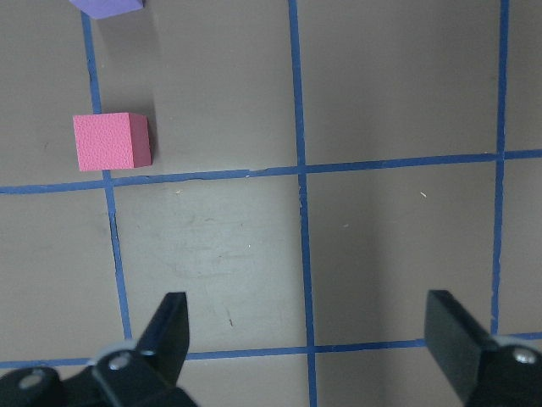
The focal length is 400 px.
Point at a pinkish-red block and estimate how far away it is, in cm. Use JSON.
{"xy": [110, 142], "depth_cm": 42.0}
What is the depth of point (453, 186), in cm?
48.4
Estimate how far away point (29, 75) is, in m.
0.467
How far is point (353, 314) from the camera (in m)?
0.514
